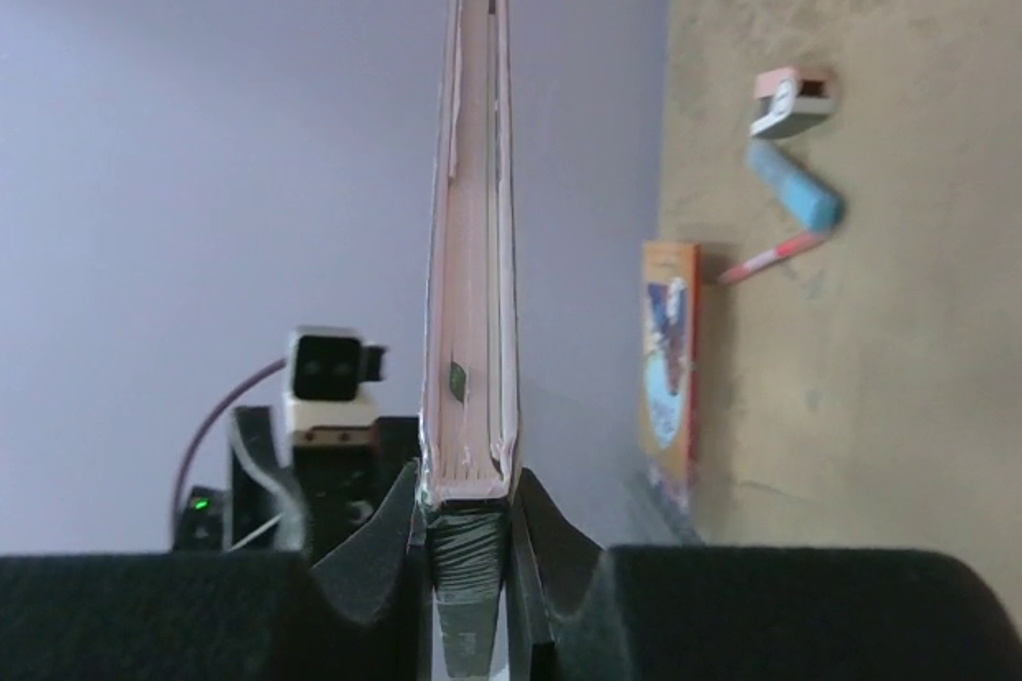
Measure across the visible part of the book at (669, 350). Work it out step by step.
True size ~ 22.6 cm
Endpoints: (666, 502), (672, 242)
Size in pixels = sqrt((672 - 666)**2 + (502 - 242)**2) = 260 px
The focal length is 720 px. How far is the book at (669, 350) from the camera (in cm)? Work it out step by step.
Depth = focal length * true size / size in pixels = 720 * 22.6 / 260 = 62.6 cm
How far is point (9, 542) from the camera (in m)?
0.81
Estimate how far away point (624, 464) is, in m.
0.82
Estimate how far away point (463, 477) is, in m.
0.10
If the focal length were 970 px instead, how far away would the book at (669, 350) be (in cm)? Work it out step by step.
Depth = focal length * true size / size in pixels = 970 * 22.6 / 260 = 84.3 cm
